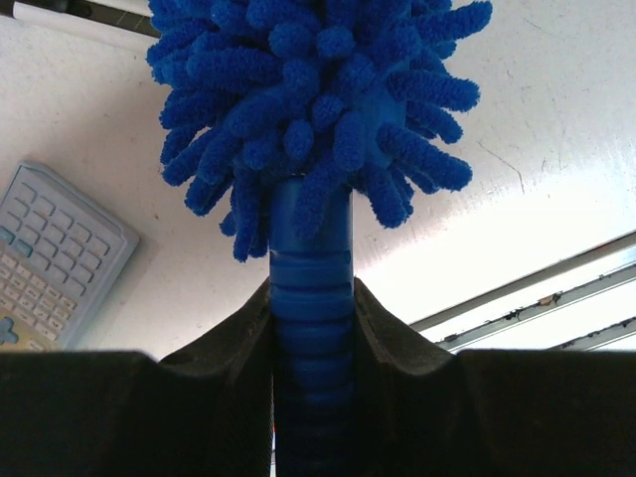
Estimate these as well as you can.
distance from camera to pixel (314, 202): 103 mm
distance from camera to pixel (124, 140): 227 mm
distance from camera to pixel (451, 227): 215 mm
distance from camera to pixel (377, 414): 77 mm
